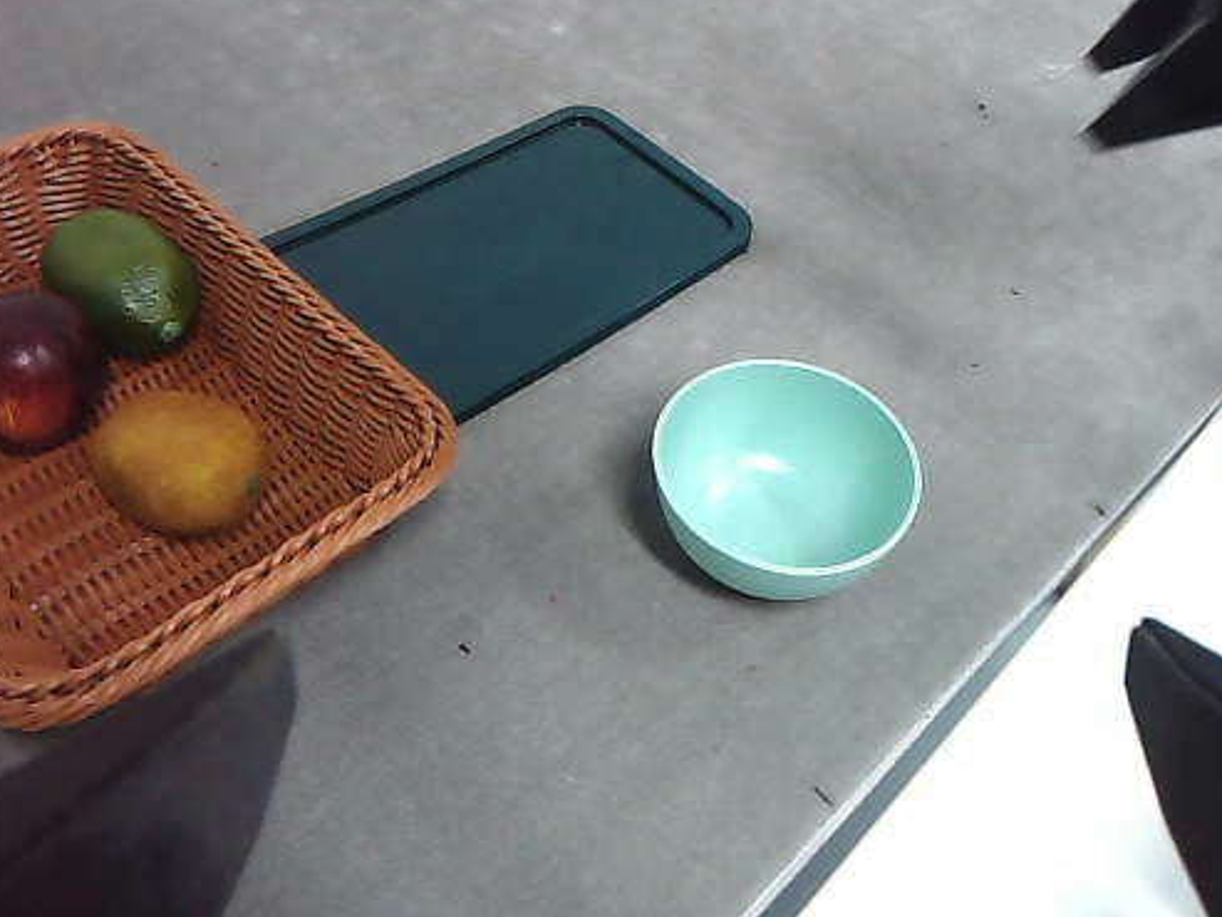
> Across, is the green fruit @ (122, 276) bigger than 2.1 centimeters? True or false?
True.
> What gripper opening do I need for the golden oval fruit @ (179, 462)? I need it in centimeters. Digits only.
6.8
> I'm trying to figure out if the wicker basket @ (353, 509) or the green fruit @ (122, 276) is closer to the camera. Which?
wicker basket
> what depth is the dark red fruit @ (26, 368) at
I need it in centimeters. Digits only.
45.9
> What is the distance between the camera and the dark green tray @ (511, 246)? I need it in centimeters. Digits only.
63.7
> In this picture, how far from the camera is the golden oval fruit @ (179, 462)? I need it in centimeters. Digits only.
44.5
